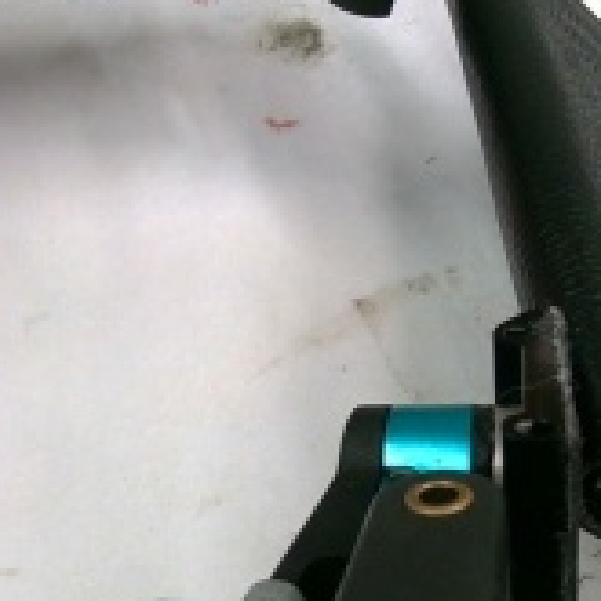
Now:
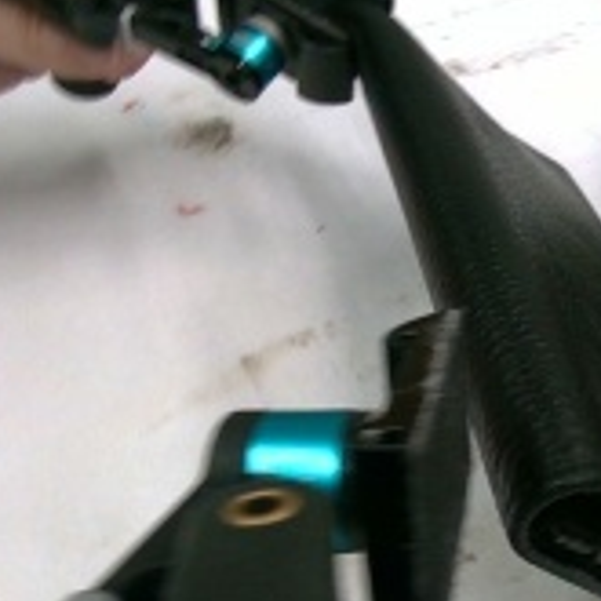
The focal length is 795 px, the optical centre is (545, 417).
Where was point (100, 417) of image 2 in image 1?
[199, 354]
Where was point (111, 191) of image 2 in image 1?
[190, 93]
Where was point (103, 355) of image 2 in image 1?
[198, 282]
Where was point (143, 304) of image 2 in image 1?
[238, 227]
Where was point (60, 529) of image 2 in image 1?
[165, 482]
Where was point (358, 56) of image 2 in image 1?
out of view
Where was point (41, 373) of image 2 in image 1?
[128, 297]
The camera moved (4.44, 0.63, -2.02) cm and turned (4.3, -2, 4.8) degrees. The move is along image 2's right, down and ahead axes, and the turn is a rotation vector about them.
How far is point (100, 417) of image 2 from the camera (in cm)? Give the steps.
Match in image 1: (199, 354)
Lens distortion: small
Without the rotation = (199, 354) rotated by (-4.3, 2, -4.8) degrees = (231, 442)
Parallax in x = 231 - 100 = 131 px
Pixels from centre = 231 - 545 = -314 px
Depth = (focal length * move right - pixels from centre * move ahead) / parallax = (795 * 4.44 - (-314) * (-2.02)) / 131 = (3529.8 - 634.28) / 131 = 2895.52 / 131 = 22.1 cm
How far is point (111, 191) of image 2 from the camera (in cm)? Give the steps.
Match in image 1: (190, 93)
Lens distortion: small
Without the rotation = (190, 93) rotated by (-4.3, 2, -4.8) degrees = (209, 193)
Parallax in x = 209 - 111 = 98 px
Pixels from centre = 209 - 545 = -336 px
Depth = (focal length * move right - pixels from centre * move ahead) / parallax = (795 * 4.44 - (-336) * (-2.02)) / 98 = (3529.8 - 678.72) / 98 = 2851.08 / 98 = 29.1 cm
